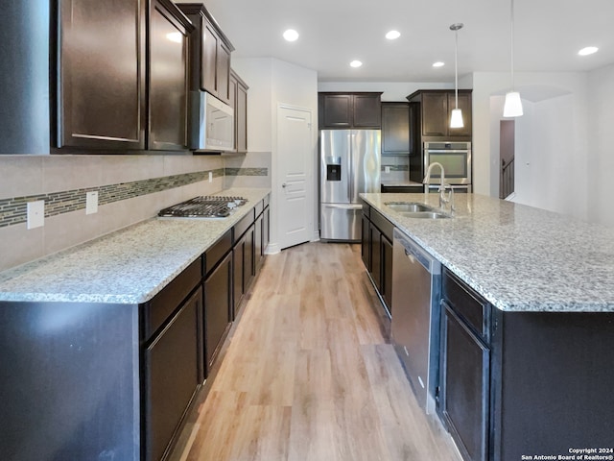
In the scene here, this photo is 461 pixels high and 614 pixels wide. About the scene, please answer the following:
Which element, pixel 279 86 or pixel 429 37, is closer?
pixel 429 37

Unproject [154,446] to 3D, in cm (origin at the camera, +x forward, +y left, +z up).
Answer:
(140, 51, -73)

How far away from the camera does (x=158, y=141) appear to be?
7.08ft

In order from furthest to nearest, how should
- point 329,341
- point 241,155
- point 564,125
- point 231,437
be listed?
point 564,125, point 241,155, point 329,341, point 231,437

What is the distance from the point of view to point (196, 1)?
3650mm

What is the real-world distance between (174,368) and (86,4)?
1.34m

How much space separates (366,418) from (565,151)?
6.67 meters

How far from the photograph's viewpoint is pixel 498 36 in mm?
4699

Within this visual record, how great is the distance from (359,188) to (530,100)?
161 inches

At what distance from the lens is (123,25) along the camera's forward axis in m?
1.71

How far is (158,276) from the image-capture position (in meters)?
1.46

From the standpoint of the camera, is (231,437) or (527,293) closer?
(527,293)

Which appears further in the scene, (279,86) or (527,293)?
(279,86)

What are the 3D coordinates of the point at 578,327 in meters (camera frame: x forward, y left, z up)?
(1.24, -0.81, -0.29)

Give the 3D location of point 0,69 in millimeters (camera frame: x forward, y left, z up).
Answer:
(1231, 911, 478)

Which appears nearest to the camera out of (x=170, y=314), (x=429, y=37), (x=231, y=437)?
(x=170, y=314)

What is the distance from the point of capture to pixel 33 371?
4.21 ft

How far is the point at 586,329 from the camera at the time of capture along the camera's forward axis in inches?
48.5

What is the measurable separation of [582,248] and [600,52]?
516cm

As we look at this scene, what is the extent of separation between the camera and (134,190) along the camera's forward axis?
258cm

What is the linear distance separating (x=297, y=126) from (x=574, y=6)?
3537 millimetres

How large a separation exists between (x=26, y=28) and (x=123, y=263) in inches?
33.0

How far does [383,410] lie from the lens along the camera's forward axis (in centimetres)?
213
